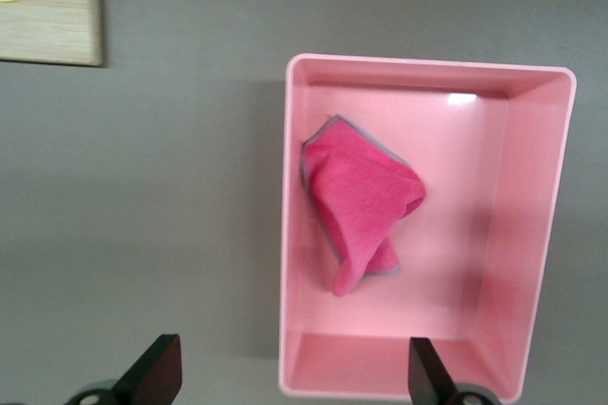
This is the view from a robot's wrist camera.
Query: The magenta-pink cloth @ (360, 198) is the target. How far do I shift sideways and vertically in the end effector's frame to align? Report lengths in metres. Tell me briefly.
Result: You'd move 0.050 m to the right and 0.039 m up.
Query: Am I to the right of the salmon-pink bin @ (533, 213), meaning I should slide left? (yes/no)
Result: no
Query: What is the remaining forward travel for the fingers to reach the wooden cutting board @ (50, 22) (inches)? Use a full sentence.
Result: Looking down the gripper's axis, the fingertips are behind the wooden cutting board @ (50, 22) by 10.3 in.
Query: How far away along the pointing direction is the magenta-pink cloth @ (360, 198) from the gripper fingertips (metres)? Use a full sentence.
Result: In the gripper's forward direction, the gap from the tips to the magenta-pink cloth @ (360, 198) measures 0.238 m.
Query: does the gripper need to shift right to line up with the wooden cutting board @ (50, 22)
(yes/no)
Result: no
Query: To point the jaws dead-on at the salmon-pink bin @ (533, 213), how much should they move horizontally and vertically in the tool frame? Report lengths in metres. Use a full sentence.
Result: The gripper should go 0.214 m to the right and 0.027 m up.
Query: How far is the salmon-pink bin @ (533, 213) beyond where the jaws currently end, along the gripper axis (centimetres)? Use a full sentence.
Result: Projected onto the approach axis, the distance from the fingertips to the salmon-pink bin @ (533, 213) comes to 21.2 cm.
